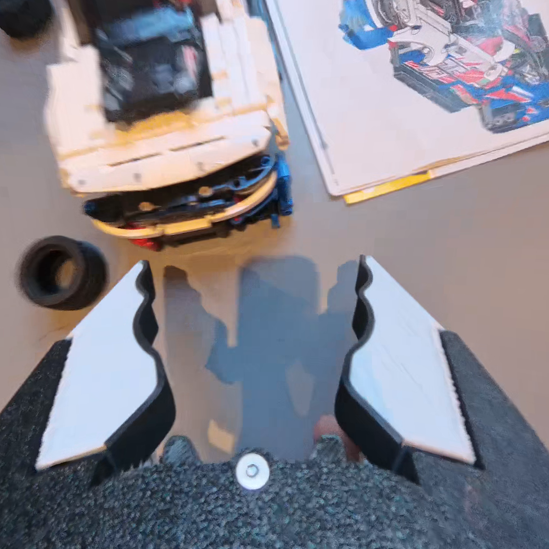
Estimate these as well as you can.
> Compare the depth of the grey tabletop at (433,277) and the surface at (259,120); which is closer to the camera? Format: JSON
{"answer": "surface at (259,120)"}
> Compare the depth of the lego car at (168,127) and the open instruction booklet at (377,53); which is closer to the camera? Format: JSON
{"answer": "lego car"}
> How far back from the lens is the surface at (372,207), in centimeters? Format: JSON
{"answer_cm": 18.2}
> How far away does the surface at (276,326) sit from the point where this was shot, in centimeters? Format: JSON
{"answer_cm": 16.9}
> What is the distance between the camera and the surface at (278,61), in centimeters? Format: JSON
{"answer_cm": 19.9}
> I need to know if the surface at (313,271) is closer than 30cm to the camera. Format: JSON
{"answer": true}
